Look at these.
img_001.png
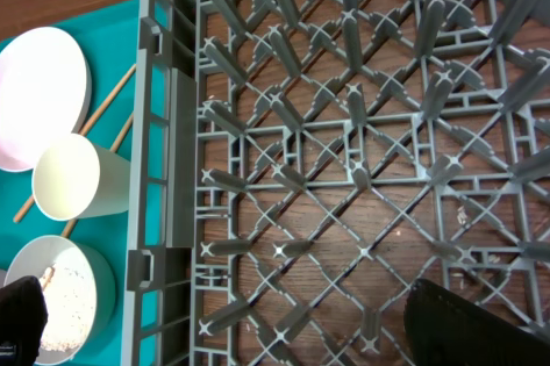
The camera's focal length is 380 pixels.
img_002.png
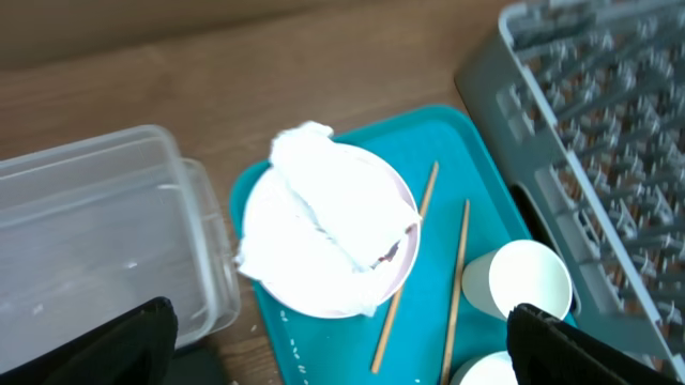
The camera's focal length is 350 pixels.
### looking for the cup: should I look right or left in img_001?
left

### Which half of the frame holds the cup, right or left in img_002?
right

